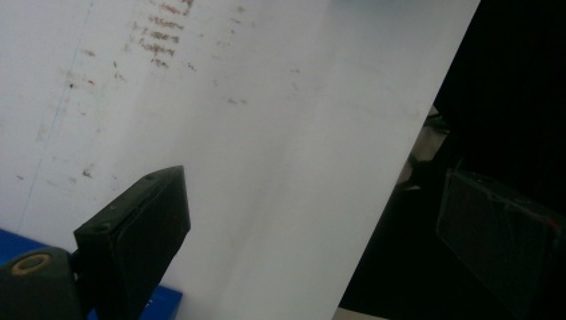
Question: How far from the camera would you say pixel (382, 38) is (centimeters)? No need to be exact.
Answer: Close to 25 centimeters.

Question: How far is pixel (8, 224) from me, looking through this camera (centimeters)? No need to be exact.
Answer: 25 centimeters, roughly.

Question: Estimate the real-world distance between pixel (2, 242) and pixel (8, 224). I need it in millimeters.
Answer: About 18 millimeters.

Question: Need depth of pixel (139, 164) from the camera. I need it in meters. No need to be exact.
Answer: Somewhere near 0.25 meters.

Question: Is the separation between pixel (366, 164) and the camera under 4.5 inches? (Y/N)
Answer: N.

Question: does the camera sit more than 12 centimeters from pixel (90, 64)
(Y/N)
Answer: Y.

